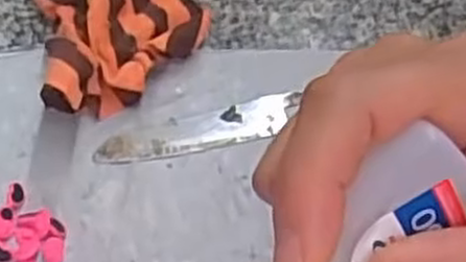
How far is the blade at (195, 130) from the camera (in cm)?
40.7
